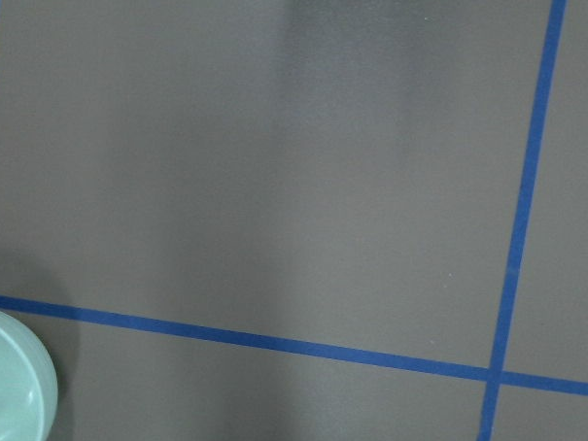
[request] Give the 3D distance separating the surface at 140,162 and the surface at 46,318. Say it as you would aloud.
[reply] Fourteen centimetres.
[request] Find the distance between the surface at 46,318 and the camera. Say it as you would aloud.
[reply] Thirty-four centimetres.
[request] Camera-to-surface at 160,240 range? Say it as you would aloud.
[reply] Thirty-three centimetres.
[request] Checking: how far is the surface at 274,61 from the surface at 120,53? Say it as you would aloud.
[reply] Eleven centimetres.
